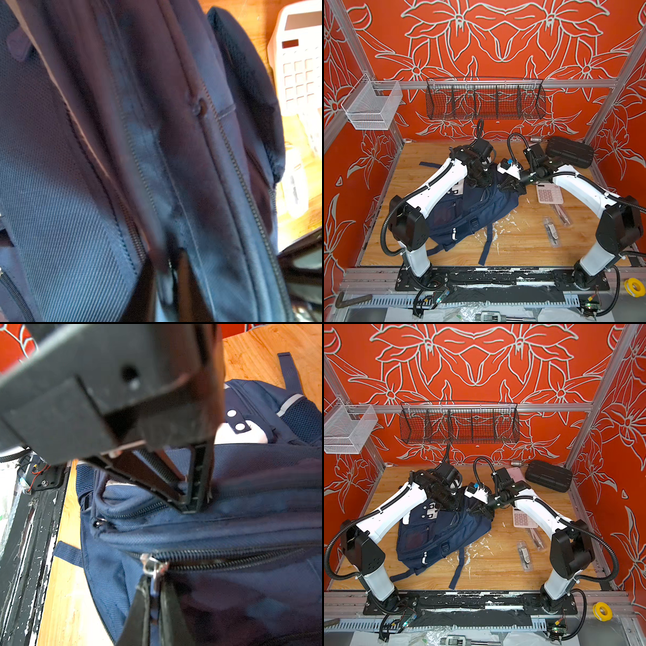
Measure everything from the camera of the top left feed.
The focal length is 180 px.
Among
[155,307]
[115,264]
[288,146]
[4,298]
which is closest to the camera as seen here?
[155,307]

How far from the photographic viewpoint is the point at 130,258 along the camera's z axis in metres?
0.111

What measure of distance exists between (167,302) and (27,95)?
14.6 centimetres

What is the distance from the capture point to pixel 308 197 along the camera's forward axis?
1.243ft

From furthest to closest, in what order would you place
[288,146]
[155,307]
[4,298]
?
[288,146], [4,298], [155,307]

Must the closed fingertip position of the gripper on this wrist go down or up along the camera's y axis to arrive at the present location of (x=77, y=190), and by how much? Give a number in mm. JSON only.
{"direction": "up", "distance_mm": 30}

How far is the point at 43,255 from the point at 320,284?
0.160 m

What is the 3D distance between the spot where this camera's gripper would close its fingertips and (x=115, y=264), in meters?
0.040

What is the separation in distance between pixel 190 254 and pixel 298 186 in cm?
35.2

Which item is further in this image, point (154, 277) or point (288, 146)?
point (288, 146)

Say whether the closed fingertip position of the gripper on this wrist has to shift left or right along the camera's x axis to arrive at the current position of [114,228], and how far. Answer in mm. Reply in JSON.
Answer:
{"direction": "left", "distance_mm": 30}

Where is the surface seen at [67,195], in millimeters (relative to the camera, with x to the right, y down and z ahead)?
(-61, 21, 122)

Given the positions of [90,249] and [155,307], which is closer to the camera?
[155,307]

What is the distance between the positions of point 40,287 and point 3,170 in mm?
84

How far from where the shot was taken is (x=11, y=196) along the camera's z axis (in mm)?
137

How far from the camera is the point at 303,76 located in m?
0.276

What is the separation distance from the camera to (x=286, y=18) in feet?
0.803

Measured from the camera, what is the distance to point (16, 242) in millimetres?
141

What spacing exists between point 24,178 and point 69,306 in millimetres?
88

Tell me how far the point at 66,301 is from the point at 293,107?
35.9 cm

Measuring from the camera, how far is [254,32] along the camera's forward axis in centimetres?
27.2

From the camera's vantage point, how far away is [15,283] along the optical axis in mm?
192

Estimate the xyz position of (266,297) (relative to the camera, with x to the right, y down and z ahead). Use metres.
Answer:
(0.041, 0.049, 0.070)

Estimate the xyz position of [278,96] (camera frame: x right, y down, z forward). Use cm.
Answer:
(18.4, -9.4, 27.3)

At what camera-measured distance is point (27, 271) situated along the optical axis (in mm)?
138

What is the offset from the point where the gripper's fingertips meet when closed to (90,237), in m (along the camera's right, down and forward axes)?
(-0.047, -0.002, 0.024)

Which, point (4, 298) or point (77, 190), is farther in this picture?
point (4, 298)
